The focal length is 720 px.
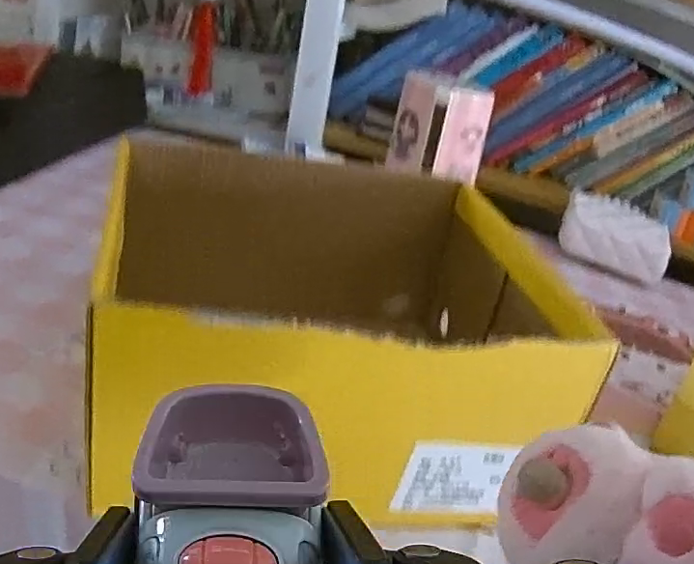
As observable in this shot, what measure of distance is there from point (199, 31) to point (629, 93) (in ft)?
1.679

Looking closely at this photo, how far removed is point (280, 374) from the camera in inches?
11.27

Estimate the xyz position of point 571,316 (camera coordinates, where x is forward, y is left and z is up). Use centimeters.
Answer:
(35.2, -11.4, -1.6)

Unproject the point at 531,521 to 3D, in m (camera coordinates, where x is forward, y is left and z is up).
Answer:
(0.205, -0.057, -0.070)

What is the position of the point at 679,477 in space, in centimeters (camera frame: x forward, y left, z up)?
(17.9, -9.3, -5.1)

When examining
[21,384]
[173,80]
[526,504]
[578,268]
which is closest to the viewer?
[526,504]

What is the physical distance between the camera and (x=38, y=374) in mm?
387

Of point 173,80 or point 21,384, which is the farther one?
point 173,80

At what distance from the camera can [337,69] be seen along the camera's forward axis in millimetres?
876

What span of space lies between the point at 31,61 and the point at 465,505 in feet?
2.515

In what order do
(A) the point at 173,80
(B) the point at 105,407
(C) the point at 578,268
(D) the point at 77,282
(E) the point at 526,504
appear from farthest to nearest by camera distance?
(A) the point at 173,80 > (C) the point at 578,268 > (D) the point at 77,282 > (B) the point at 105,407 > (E) the point at 526,504

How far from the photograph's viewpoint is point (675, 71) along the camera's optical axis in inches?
30.80

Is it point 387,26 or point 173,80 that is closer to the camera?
point 387,26

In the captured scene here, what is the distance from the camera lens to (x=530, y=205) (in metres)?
0.823

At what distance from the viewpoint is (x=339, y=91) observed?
87.2cm

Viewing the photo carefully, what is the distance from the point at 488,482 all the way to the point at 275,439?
23.1 centimetres

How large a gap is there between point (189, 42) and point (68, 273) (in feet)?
1.869

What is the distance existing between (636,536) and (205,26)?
0.752 metres

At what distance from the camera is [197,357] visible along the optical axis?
27.2cm

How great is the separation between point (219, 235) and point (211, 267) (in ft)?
0.078

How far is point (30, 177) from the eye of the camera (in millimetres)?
642

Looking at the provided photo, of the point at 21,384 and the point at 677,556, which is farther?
the point at 21,384

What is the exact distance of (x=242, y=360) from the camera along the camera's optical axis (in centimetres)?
27.9
